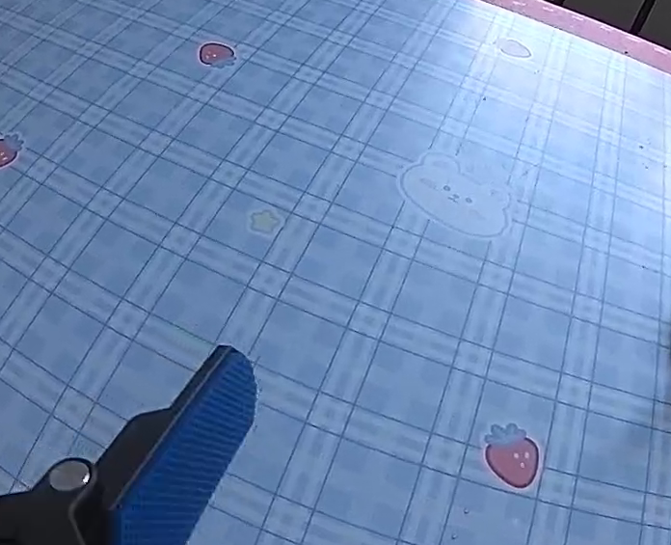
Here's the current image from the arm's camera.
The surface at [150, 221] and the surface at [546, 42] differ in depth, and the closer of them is the surface at [150, 221].
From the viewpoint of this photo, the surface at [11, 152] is 31.9 centimeters away.
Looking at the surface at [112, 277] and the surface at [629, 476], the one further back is the surface at [112, 277].
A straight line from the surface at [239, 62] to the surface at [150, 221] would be 14.2 centimeters long.
